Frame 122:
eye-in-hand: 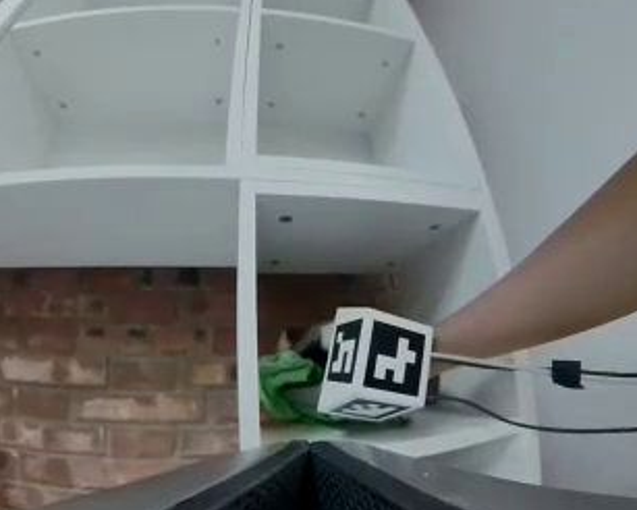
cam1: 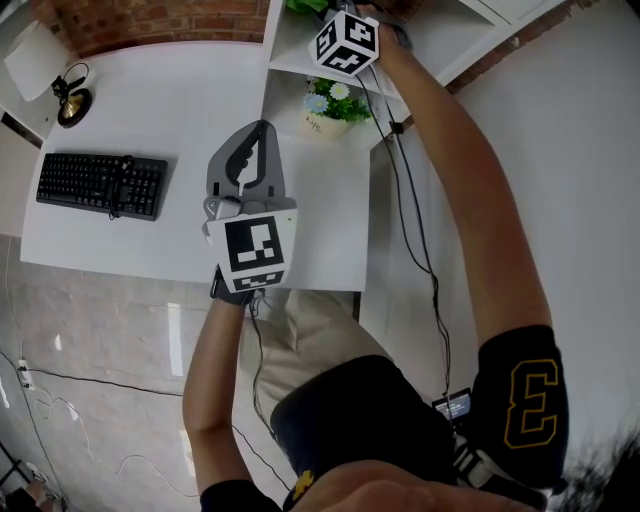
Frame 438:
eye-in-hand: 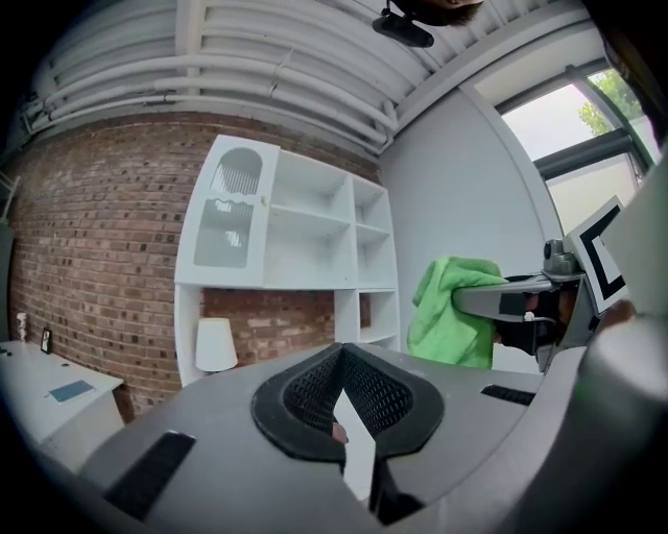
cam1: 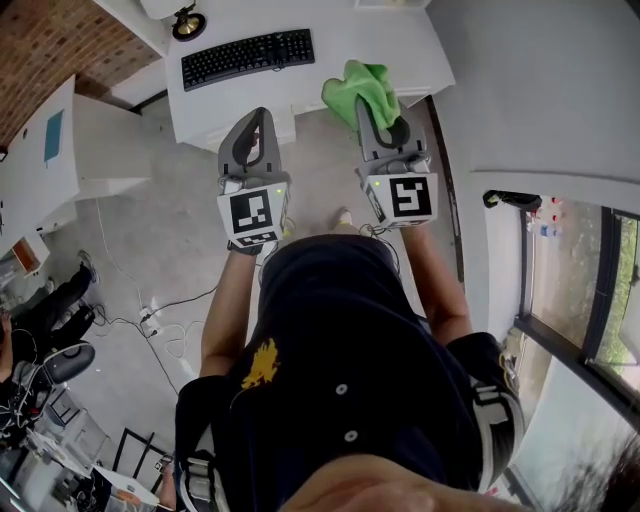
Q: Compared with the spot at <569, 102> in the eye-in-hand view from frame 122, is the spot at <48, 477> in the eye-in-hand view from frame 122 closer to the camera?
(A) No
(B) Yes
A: B
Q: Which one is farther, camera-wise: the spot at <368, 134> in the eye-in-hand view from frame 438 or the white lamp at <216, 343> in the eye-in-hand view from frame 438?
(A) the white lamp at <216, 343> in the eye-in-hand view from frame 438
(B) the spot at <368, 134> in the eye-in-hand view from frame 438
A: B
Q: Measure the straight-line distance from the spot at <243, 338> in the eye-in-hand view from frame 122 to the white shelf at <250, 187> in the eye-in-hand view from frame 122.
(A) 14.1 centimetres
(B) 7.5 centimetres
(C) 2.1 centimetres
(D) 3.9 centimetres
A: A
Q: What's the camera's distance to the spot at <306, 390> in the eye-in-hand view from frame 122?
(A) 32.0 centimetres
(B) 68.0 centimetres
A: A
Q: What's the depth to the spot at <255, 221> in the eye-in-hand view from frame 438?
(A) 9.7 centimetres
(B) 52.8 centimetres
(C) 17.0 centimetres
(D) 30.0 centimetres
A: B
